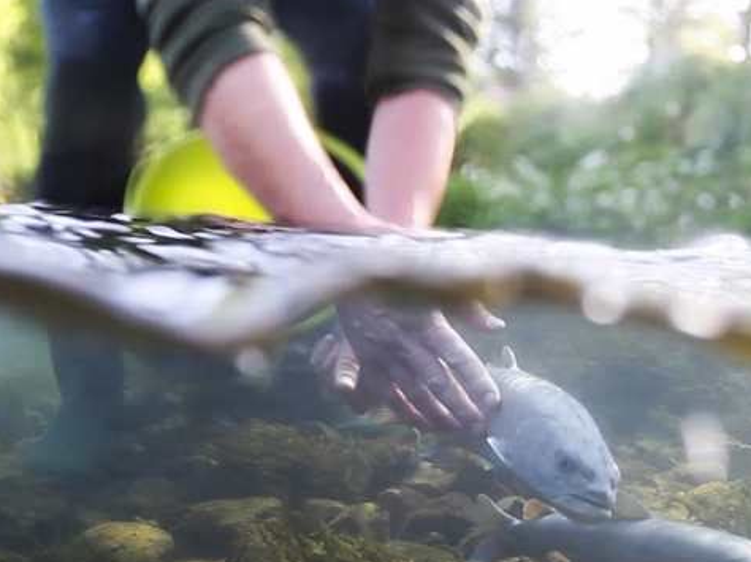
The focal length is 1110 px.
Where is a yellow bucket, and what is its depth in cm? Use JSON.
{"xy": [206, 181], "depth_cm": 155.8}
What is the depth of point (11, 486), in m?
0.742
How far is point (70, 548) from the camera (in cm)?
72.9
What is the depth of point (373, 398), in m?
0.745
